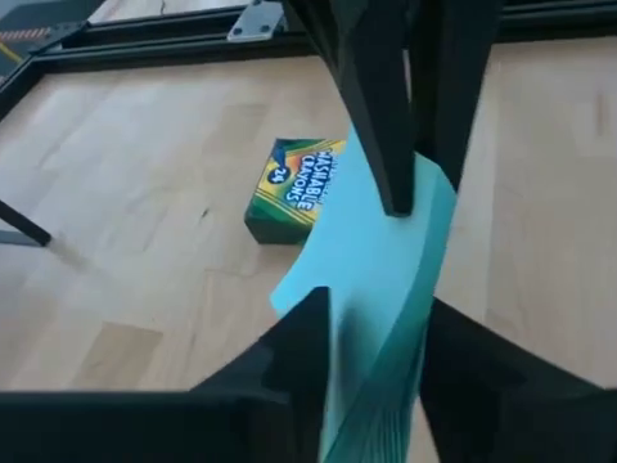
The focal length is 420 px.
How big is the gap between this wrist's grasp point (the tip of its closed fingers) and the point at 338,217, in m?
0.032

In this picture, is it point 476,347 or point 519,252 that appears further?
point 519,252

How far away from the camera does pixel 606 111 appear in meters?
0.264

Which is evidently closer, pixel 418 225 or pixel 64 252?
pixel 418 225

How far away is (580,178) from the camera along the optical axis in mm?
241

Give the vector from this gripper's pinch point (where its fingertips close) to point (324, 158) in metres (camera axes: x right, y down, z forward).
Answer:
(-0.005, -0.067, 0.161)

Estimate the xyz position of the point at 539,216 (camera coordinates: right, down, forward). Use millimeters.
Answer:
(134, -9, 234)

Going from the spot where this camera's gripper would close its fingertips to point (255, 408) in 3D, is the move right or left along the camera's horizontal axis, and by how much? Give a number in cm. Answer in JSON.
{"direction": "left", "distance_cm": 2.1}

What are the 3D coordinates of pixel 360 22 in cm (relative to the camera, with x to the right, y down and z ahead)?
(1.1, -4.3, 8.5)

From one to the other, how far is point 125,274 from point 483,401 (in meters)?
0.285

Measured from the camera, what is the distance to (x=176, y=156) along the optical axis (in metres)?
0.364

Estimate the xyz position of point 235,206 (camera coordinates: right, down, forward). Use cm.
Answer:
(-5.3, -1.8, 30.9)

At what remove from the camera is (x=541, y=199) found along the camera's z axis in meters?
0.240

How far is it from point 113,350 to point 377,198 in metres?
0.224

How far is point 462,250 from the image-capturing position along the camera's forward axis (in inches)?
9.31

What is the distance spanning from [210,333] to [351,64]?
203mm

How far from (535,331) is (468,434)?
0.159m

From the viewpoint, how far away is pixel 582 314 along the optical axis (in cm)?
19.7

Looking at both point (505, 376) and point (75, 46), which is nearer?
point (505, 376)

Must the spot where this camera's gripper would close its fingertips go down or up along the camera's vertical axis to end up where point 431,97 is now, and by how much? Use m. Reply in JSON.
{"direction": "up", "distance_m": 0.049}

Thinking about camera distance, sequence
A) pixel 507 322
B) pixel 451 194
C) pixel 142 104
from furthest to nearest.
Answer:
pixel 142 104
pixel 507 322
pixel 451 194

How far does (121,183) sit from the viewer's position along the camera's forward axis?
36.4 centimetres

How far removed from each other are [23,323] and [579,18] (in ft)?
1.530

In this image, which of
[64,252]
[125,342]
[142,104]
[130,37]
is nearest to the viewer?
[125,342]

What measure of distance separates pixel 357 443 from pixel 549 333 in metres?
0.145

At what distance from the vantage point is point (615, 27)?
30.1 centimetres

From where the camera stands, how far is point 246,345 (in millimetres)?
241
